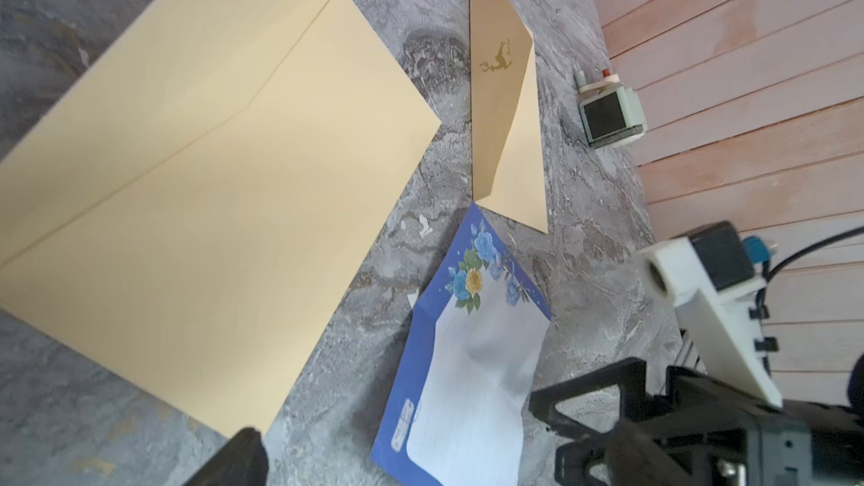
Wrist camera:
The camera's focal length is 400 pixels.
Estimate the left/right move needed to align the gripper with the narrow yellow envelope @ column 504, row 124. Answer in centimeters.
My estimate is 5.0 centimeters right.
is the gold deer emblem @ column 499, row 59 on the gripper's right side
Yes.
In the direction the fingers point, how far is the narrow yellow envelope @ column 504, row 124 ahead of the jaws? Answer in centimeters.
23.3 centimeters or so.
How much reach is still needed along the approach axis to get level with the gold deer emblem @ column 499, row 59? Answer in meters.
0.274 meters ahead.
